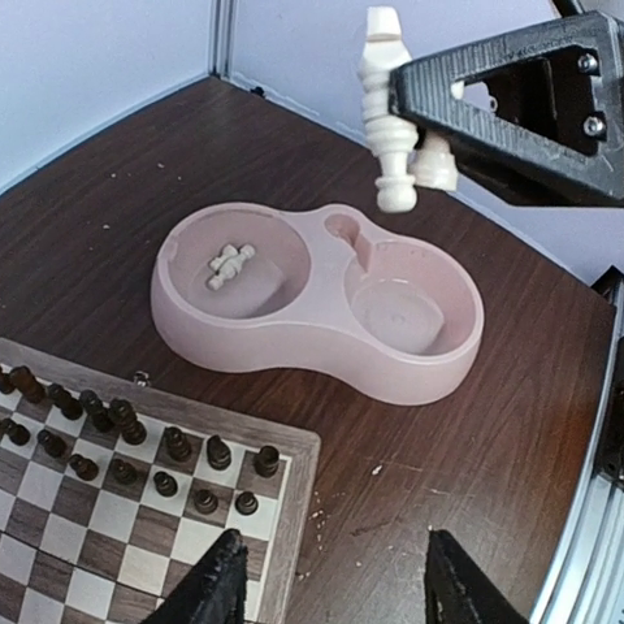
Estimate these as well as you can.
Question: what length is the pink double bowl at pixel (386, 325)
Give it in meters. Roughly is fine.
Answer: Approx. 0.28 m.

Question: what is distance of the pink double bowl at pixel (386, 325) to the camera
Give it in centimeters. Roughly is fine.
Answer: Approx. 40 cm.

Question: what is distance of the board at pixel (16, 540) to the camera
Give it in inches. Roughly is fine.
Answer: Approx. 9 in.

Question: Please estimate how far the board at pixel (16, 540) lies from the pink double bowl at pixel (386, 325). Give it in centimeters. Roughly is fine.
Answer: Approx. 36 cm.

